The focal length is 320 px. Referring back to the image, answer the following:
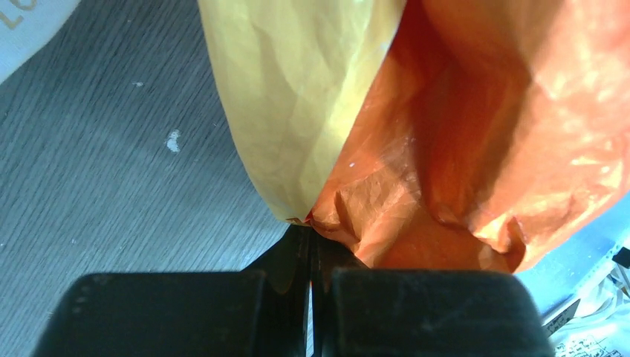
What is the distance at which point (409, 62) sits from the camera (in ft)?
0.37

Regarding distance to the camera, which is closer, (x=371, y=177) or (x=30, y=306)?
(x=371, y=177)

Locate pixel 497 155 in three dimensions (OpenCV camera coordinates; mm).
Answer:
(55, -7, 97)

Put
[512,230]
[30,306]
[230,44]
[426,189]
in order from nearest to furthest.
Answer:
[230,44]
[512,230]
[426,189]
[30,306]

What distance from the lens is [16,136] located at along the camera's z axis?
0.383ft

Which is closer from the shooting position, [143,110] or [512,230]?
[512,230]

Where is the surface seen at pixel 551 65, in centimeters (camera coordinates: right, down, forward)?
(6.1, -2.9, 8.2)

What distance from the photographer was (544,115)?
8.7cm

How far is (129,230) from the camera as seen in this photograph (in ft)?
0.50

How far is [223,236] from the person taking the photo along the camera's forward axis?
0.18m

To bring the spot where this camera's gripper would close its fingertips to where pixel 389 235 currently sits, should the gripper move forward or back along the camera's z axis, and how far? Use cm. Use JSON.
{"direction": "back", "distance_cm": 2.0}

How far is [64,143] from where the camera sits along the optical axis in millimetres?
124

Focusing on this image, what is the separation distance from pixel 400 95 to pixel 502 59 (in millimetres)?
35

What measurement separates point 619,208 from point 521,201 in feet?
1.66

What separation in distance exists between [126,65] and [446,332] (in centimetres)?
13.7

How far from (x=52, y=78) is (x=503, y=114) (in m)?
0.15

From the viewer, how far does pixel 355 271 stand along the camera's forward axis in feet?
0.11

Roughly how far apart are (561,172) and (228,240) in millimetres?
154

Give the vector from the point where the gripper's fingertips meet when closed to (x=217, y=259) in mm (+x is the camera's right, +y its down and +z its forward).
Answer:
(-53, 27, 34)

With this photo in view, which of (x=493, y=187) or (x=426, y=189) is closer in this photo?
(x=493, y=187)

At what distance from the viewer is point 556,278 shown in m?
0.47

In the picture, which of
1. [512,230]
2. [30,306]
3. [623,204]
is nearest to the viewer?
[512,230]

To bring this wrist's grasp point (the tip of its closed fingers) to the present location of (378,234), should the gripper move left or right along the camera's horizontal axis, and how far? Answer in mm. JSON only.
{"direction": "right", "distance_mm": 28}

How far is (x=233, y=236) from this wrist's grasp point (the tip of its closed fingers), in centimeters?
5.5

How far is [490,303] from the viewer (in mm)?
32

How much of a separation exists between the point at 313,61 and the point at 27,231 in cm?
14.0

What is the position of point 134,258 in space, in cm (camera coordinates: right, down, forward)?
(-9.1, 4.0, 16.1)
